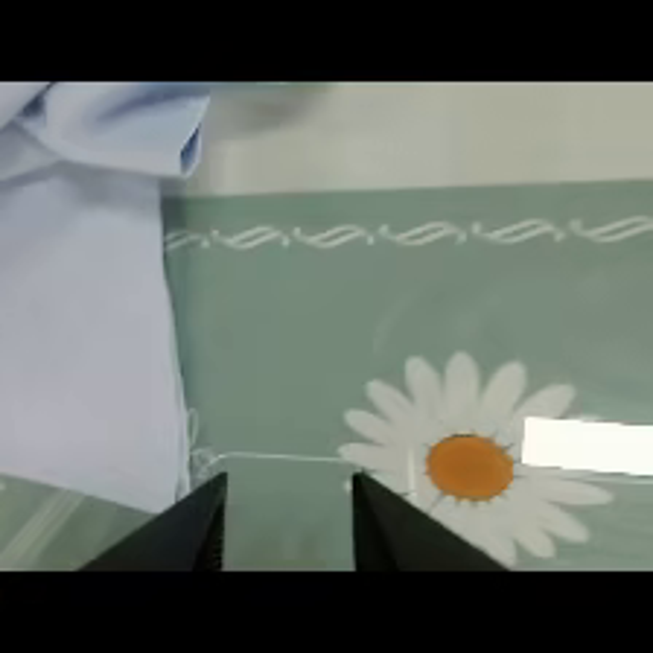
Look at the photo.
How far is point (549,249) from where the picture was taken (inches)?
10.5 inches
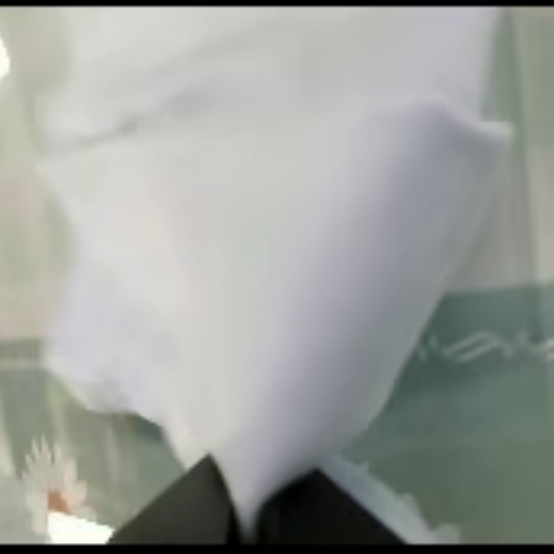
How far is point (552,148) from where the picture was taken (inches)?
8.8 inches
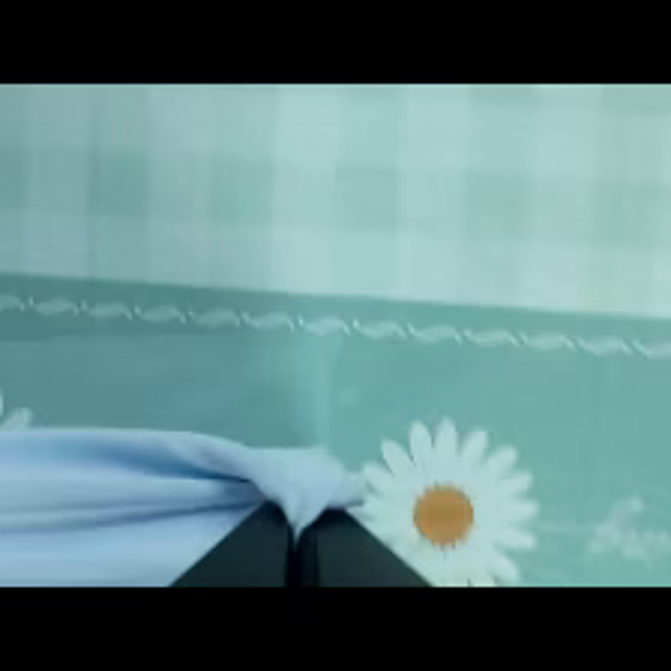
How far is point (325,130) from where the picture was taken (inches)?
17.1 inches
